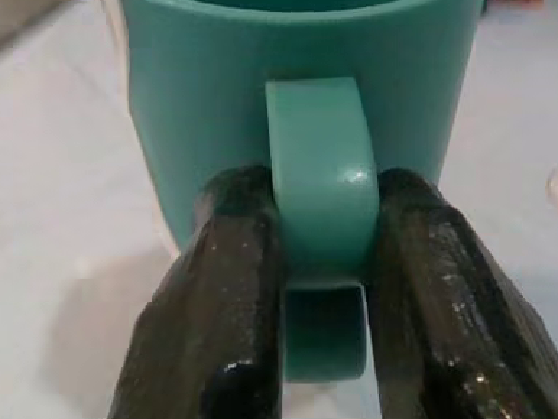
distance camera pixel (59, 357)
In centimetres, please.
Maybe 21 centimetres.
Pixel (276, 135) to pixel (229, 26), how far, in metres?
Somewhere around 0.02 metres.
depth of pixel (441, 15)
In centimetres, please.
It's roughly 10 centimetres from the lens.
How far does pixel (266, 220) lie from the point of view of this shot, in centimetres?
Looks like 8 centimetres.
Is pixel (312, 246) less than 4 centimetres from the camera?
No.
